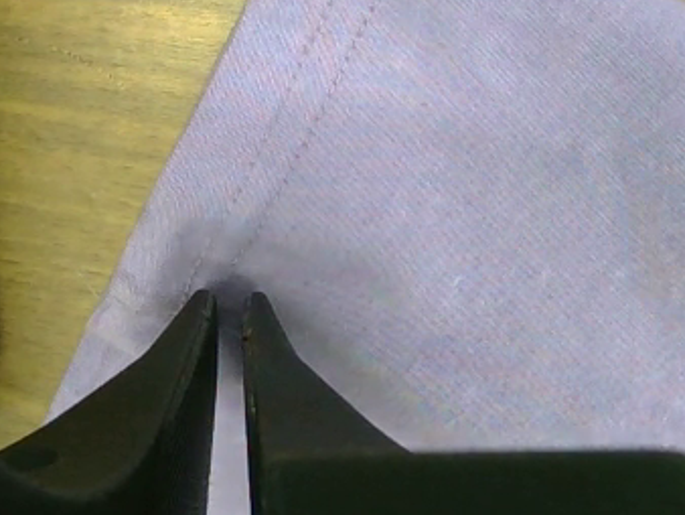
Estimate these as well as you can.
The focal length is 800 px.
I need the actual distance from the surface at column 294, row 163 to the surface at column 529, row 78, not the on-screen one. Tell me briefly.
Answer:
Somewhere around 42 millimetres.
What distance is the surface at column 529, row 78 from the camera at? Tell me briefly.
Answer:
Roughly 131 millimetres from the viewpoint.
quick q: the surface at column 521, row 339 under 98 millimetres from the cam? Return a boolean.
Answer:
False
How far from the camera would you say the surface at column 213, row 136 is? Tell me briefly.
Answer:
Looks like 141 millimetres.
